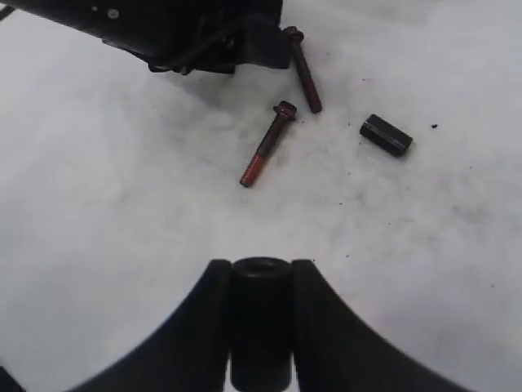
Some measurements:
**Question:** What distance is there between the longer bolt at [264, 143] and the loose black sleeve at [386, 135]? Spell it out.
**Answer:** Nine centimetres

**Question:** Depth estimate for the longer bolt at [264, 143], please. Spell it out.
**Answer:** Thirty-one centimetres

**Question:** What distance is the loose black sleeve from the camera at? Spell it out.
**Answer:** Twenty-eight centimetres

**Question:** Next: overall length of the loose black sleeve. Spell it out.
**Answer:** Four centimetres

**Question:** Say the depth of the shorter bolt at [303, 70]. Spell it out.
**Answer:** Thirty-two centimetres

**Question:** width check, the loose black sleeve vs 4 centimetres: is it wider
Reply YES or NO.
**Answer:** NO

